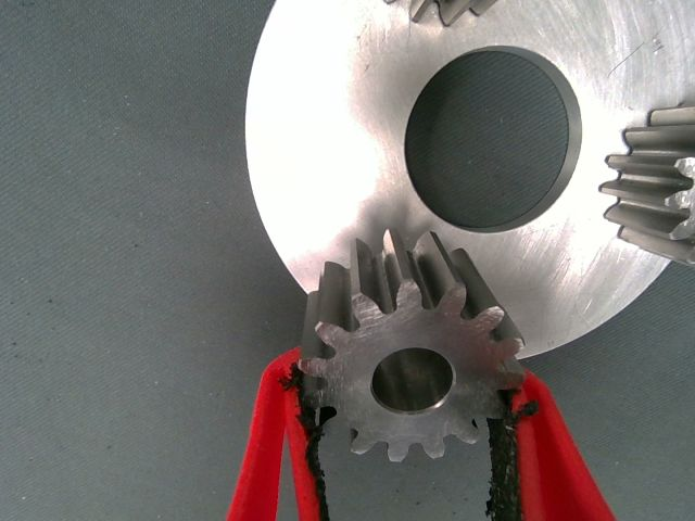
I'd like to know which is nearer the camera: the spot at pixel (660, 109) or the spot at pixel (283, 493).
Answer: The spot at pixel (660, 109).
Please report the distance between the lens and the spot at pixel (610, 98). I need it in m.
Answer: 0.112 m.
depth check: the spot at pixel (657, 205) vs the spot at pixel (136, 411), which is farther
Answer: The spot at pixel (136, 411).
